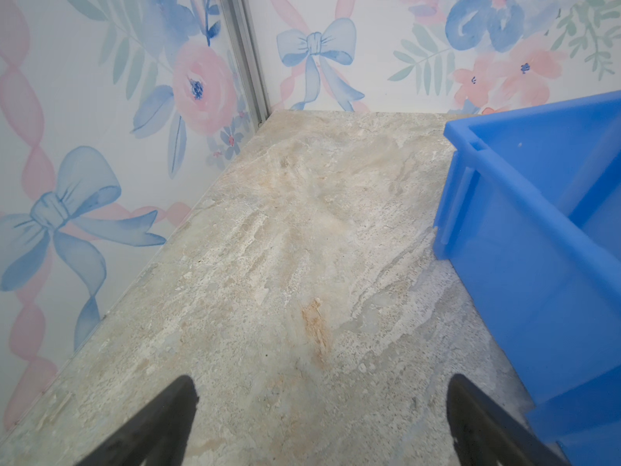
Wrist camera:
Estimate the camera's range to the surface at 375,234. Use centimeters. 28.3 cm
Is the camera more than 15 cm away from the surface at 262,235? yes
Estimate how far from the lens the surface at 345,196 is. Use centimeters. 33.6 cm
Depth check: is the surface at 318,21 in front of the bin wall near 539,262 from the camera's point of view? no
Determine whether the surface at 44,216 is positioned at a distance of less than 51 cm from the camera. yes
